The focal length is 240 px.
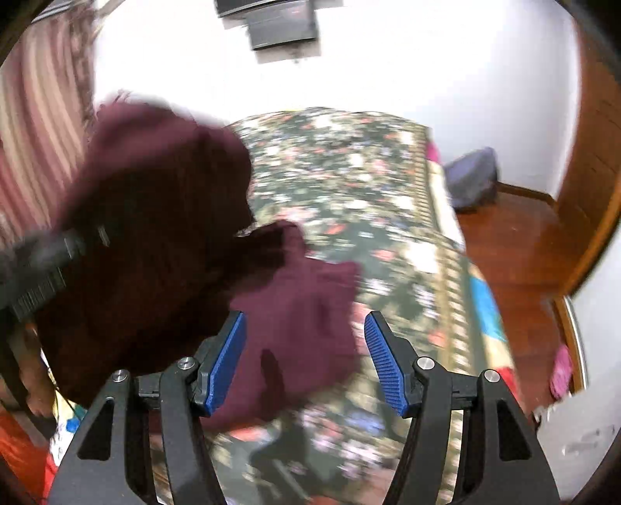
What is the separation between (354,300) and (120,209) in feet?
0.68

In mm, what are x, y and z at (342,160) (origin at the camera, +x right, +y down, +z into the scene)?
(113, -275, 628)

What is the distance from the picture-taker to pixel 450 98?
0.99 meters

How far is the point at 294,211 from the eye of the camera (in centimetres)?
38.1

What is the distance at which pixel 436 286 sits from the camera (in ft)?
0.84

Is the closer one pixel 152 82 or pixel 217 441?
pixel 217 441

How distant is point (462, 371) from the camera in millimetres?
172

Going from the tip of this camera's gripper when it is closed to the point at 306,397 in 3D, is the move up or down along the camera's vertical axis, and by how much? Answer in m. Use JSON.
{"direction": "down", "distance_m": 0.071}

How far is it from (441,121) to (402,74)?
38.2cm

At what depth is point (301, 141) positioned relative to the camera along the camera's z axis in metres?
0.67

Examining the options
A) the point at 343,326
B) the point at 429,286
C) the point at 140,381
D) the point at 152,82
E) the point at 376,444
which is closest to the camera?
the point at 140,381

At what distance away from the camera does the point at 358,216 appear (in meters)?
0.34

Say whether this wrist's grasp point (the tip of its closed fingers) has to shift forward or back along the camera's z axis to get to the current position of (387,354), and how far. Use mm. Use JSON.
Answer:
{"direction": "back", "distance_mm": 49}

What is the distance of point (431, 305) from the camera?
0.23 meters

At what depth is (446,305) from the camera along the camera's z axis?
0.773 ft

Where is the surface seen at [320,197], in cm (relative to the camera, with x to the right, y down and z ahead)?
(3.0, -10.3, 39.8)

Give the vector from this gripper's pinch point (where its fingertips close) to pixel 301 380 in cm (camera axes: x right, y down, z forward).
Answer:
(-0.2, 5.8, 3.8)

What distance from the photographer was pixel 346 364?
177 mm

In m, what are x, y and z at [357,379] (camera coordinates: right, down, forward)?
(0.044, 0.098, 0.172)

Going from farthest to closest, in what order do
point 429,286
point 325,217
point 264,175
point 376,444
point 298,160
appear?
point 298,160 → point 264,175 → point 325,217 → point 429,286 → point 376,444

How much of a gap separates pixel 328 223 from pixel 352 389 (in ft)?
0.79

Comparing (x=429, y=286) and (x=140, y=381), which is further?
(x=429, y=286)

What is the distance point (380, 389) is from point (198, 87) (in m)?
1.84

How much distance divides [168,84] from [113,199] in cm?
187.7

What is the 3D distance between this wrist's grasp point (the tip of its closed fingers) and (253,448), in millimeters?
111

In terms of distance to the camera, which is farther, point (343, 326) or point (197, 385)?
point (343, 326)

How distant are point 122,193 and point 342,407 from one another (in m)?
0.21
